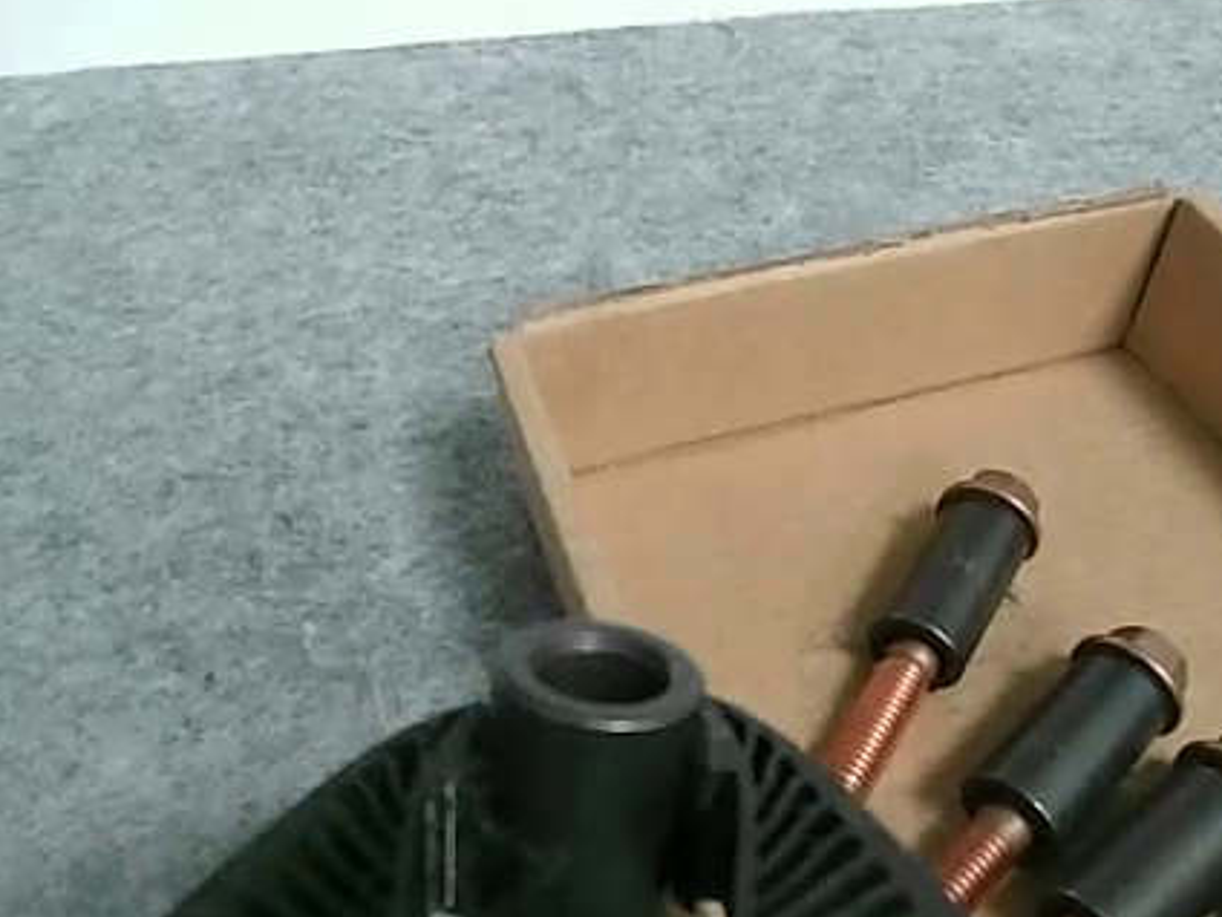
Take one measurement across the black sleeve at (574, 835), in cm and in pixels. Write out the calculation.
Physical span ≈ 1.9 cm
Edges: (456, 803), (670, 862)
Span in pixels = √((670 - 456)² + (862 - 803)²) = 222 px
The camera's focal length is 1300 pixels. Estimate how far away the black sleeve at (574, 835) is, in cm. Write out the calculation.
Distance = focal length · physical span / span in pixels = 1300 · 1.9 / 222 = 11.1 cm
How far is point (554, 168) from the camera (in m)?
0.36
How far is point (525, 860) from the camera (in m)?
0.11
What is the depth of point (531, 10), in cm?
41.7
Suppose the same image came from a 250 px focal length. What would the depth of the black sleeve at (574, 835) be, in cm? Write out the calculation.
Distance = focal length · physical span / span in pixels = 250 · 1.9 / 222 = 2.1 cm
